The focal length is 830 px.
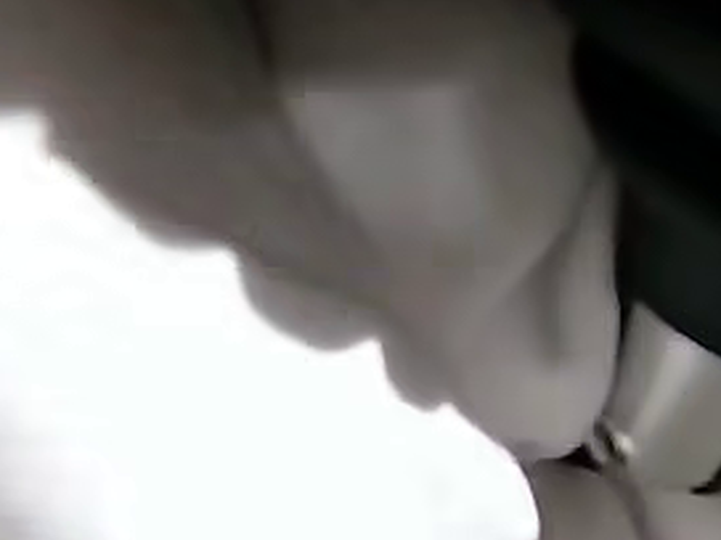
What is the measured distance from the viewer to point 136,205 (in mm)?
70

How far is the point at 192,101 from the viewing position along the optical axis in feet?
0.241

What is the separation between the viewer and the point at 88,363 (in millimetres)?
66

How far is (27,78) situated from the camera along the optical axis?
6.7 cm

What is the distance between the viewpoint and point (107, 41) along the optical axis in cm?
7.1

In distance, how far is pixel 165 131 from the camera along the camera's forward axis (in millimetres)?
72

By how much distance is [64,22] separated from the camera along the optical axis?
7.0 centimetres

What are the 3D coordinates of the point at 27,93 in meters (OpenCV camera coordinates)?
(-0.027, -0.014, 0.067)

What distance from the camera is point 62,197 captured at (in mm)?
67

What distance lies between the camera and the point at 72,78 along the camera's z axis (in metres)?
0.069
